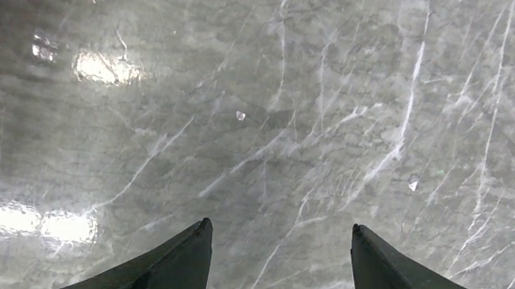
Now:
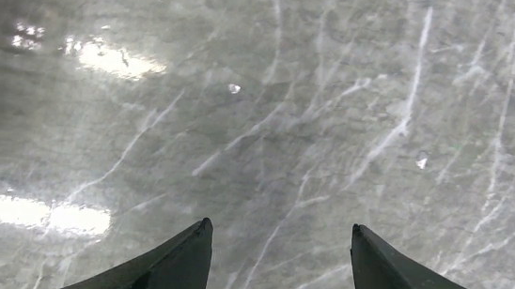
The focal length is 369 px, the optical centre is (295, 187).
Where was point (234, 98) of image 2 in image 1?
[240, 124]
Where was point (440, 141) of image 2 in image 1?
[430, 165]
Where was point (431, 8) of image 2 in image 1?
[424, 43]
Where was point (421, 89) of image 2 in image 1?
[413, 117]
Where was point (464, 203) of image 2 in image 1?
[452, 223]
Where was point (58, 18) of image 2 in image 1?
[78, 49]
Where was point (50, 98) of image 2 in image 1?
[67, 124]
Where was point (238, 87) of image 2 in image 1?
[244, 115]
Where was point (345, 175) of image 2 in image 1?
[342, 197]
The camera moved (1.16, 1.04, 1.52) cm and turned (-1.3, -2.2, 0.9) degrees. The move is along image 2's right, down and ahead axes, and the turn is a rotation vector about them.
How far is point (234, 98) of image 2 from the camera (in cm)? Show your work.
In image 1: (240, 124)
Lens distortion: small
With the camera's turn undone = (240, 124) rotated by (1.3, 2.2, -0.9) degrees = (253, 116)
Parallax in x = 253 - 234 = 19 px
Pixels from centre = 253 - 295 = -42 px
Depth = (focal length * move right - pixels from centre * move ahead) / parallax = (369 * 1.16 - (-42) * 1.52) / 19 = (428.04 - (-63.84)) / 19 = 491.88 / 19 = 25.9 cm
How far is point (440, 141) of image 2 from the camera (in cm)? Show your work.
In image 1: (430, 165)
Lens distortion: small
With the camera's turn undone = (430, 165) rotated by (1.3, 2.2, -0.9) degrees = (446, 154)
Parallax in y = 154 - 141 = 13 px
Pixels from centre = 154 - 187 = -33 px
Depth = (focal length * move down - pixels from centre * move ahead) / parallax = (369 * 1.04 - (-33) * 1.52) / 13 = (383.76 - (-50.16)) / 13 = 433.92 / 13 = 33.4 cm
